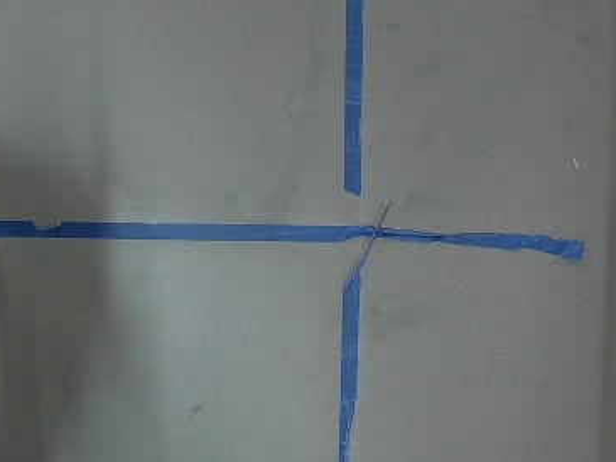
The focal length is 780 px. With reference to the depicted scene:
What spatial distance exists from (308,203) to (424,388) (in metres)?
0.132

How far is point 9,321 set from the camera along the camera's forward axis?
480mm

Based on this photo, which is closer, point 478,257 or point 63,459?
point 478,257

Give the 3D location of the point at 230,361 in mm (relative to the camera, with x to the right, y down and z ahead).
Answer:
(-47, 79, 475)

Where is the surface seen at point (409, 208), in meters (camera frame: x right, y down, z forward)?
(0.059, -0.013, 0.456)

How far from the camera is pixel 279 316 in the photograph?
18.46 inches

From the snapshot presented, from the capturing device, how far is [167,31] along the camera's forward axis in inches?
17.76

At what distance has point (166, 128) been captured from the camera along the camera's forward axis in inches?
18.06

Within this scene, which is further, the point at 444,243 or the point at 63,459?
the point at 63,459

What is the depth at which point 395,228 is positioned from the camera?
458 mm

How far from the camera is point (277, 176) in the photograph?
458mm

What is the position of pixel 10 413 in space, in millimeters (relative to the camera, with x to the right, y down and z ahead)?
(-182, 113, 488)

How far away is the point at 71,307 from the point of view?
18.75 inches

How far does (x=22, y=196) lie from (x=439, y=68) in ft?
0.838

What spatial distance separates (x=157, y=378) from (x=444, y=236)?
0.193 metres

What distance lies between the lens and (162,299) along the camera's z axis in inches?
18.59

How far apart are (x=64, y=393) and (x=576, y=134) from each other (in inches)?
13.46

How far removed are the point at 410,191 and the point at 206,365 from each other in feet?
0.528

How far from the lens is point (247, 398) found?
477 mm

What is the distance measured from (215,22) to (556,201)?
22.1 cm

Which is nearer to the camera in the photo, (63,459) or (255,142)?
(255,142)
